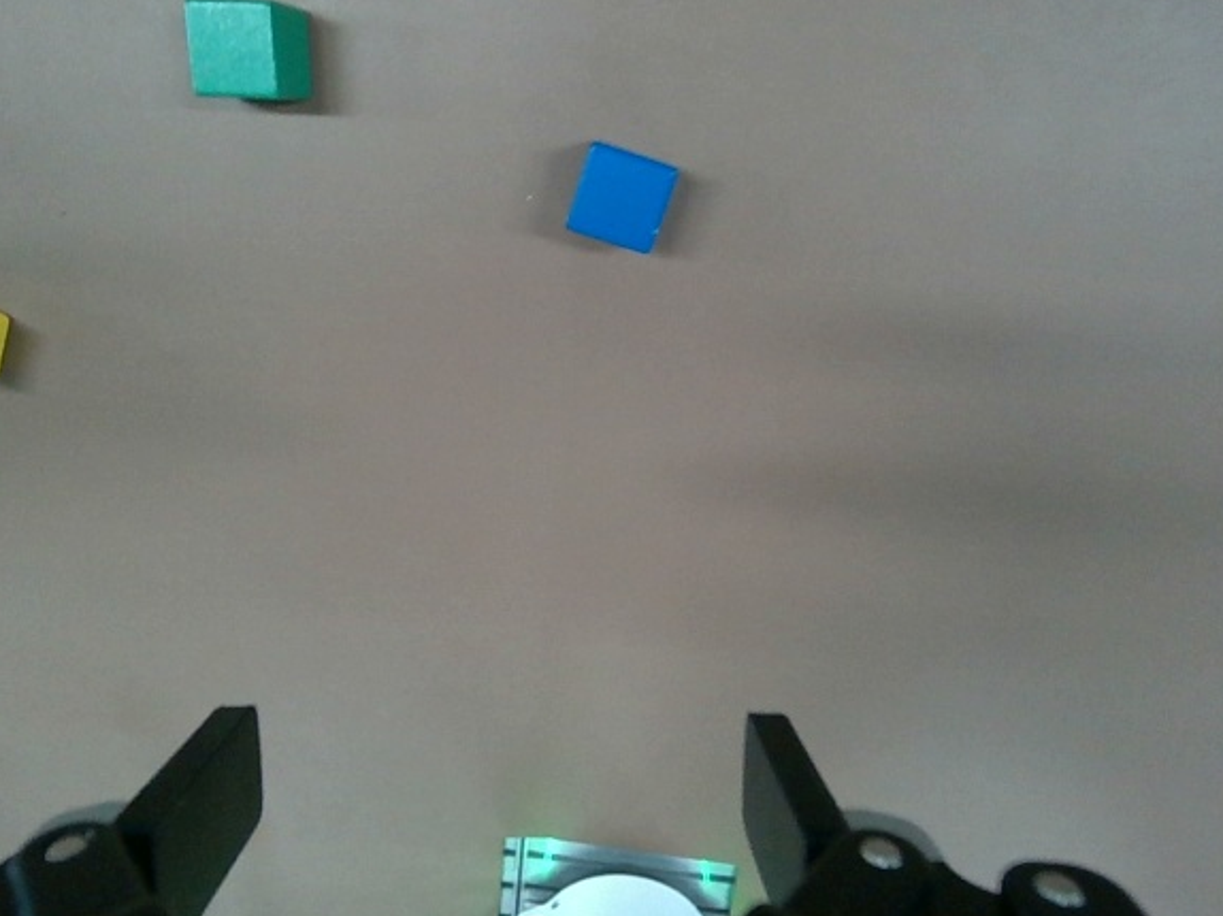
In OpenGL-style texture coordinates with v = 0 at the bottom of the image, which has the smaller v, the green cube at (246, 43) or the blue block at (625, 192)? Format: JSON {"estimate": "the blue block"}
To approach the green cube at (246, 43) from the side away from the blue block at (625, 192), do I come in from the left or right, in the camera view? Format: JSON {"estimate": "left"}
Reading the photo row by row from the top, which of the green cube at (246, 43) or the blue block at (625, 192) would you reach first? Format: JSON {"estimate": "the green cube"}
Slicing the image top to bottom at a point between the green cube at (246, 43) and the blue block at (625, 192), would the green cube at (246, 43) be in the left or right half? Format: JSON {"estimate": "left"}
